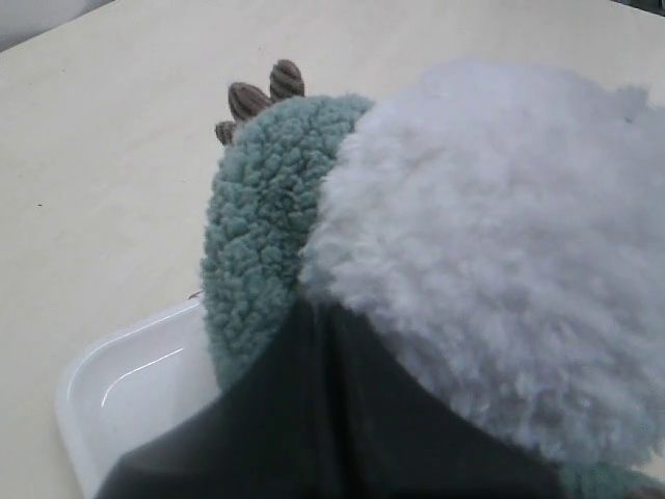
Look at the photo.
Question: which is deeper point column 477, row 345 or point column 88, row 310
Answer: Point column 88, row 310 is further.

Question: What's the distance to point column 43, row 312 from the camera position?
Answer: About 23.9 cm from the camera.

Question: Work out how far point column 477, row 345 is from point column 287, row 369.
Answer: They're about 3.6 cm apart.

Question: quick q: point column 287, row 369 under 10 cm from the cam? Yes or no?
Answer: Yes

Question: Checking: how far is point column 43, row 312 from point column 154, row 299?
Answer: Around 4.8 cm.

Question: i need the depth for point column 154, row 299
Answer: Its depth is about 25.5 cm.

